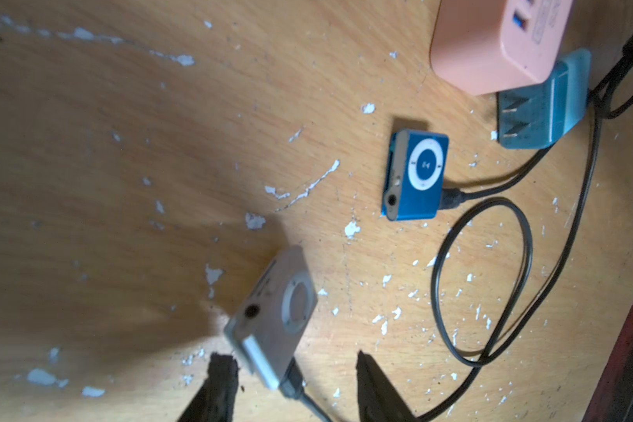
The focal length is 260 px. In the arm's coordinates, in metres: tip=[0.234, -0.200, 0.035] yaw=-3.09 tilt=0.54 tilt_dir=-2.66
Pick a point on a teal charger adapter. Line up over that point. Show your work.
Teal charger adapter: at (540, 111)
Going straight down, the gripper lands at: (262, 324)
Error right in the picture: about 0.156 m
Error up in the picture: about 0.090 m
Picture right, in the arm's axes = (cos(yaw), sin(yaw)) = (cos(-3.09), sin(-3.09)) = (-0.999, -0.052)
Picture up, in the arm's axes = (-sin(yaw), cos(yaw)) = (0.052, -0.999)
Move = error right * picture right + error up * picture up = 0.156 * (-0.999, -0.052) + 0.090 * (0.052, -0.999) = (-0.151, -0.098) m
Target = tip + move = (0.234, -0.200) + (-0.151, -0.098) = (0.083, -0.298) m
Length of the move = sqrt((-0.151)^2 + (-0.098)^2) = 0.180 m
Lined up before the move (within 0.02 m)? 0.180 >= 0.02, so no
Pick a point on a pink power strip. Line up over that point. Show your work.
Pink power strip: at (501, 22)
Going straight down, the gripper lands at: (262, 324)
Error right in the picture: about 0.091 m
Error up in the picture: about 0.116 m
Picture right, in the arm's axes = (cos(yaw), sin(yaw)) = (cos(-3.09), sin(-3.09)) = (-0.999, -0.052)
Picture up, in the arm's axes = (-sin(yaw), cos(yaw)) = (0.052, -0.999)
Move = error right * picture right + error up * picture up = 0.091 * (-0.999, -0.052) + 0.116 * (0.052, -0.999) = (-0.085, -0.121) m
Target = tip + move = (0.234, -0.200) + (-0.085, -0.121) = (0.149, -0.321) m
Length of the move = sqrt((-0.085)^2 + (-0.121)^2) = 0.148 m
Lined up before the move (within 0.02 m)? 0.148 >= 0.02, so no
